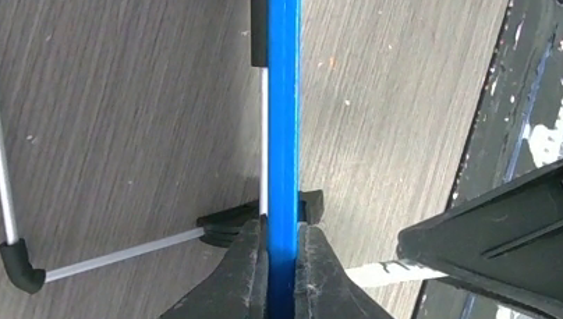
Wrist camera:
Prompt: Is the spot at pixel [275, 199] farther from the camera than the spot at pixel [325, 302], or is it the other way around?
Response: spot at pixel [275, 199]

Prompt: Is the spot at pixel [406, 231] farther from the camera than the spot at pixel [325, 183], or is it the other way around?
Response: spot at pixel [325, 183]

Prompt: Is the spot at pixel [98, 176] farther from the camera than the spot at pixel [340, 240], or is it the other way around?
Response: spot at pixel [340, 240]

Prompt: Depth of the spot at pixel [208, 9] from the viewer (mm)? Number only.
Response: 307

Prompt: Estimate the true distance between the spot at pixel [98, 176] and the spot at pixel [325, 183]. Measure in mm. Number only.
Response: 145

